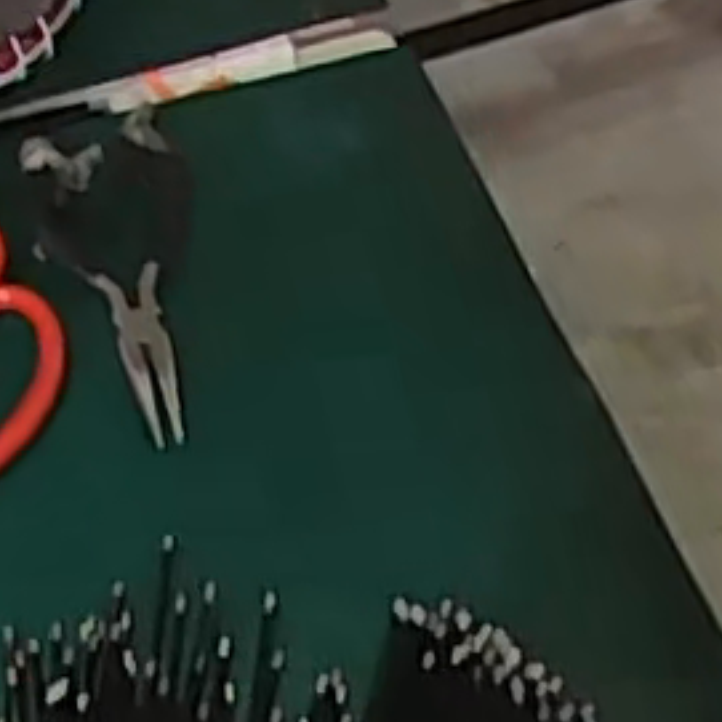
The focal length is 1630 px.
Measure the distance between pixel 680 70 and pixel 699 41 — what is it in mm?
53

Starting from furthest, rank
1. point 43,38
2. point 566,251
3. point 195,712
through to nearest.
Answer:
point 566,251 > point 43,38 > point 195,712

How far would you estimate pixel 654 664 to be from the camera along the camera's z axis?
1.552 ft

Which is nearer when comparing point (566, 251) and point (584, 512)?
point (584, 512)

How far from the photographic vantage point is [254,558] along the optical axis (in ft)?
1.580

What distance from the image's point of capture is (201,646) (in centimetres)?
46.6

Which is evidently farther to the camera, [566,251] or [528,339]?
[566,251]

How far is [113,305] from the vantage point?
0.525 metres

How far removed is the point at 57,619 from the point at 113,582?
0.019 m

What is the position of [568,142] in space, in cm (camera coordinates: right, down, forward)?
(20.7, -21.8, 163.5)

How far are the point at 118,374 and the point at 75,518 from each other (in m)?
0.050

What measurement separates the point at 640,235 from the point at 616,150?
140 mm

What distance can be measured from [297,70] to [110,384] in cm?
15.2

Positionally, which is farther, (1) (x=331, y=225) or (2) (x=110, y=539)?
(1) (x=331, y=225)

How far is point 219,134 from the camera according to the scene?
56.9cm

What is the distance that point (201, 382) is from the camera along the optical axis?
52.3 centimetres

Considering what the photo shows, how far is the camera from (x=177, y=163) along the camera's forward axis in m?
0.559

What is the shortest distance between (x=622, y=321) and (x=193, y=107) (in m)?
0.957

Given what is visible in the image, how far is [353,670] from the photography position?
472mm

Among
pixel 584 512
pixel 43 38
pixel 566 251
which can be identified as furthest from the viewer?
pixel 566 251

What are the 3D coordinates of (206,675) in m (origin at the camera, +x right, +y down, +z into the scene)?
(-0.044, 0.088, 0.463)

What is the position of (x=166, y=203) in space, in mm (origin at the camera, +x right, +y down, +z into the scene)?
(-66, -53, 551)

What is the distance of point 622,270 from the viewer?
1.522 m
